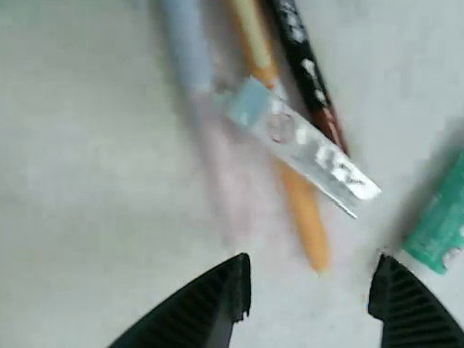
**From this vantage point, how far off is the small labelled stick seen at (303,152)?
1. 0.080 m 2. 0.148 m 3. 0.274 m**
2

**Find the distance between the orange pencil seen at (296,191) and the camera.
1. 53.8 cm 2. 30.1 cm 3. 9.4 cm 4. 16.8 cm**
4

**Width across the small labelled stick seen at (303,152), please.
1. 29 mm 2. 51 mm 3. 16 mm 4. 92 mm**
3

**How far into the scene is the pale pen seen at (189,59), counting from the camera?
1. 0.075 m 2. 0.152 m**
2

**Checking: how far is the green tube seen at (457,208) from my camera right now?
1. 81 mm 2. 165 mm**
2

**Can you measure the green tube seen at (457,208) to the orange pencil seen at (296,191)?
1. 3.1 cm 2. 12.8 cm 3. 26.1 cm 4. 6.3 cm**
4

